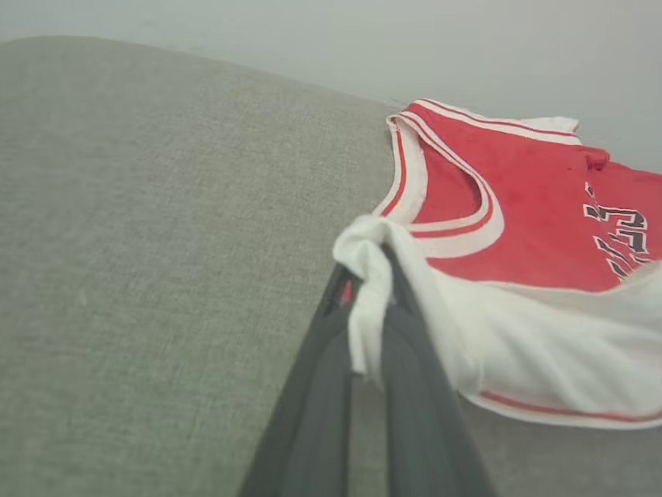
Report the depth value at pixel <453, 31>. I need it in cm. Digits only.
46.1
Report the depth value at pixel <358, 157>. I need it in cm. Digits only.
27.1
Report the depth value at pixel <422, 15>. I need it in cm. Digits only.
45.5
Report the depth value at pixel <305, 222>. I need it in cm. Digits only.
21.6
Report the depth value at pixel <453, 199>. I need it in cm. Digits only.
24.6
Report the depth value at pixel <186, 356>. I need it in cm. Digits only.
15.8
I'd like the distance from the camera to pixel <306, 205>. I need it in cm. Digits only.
22.5
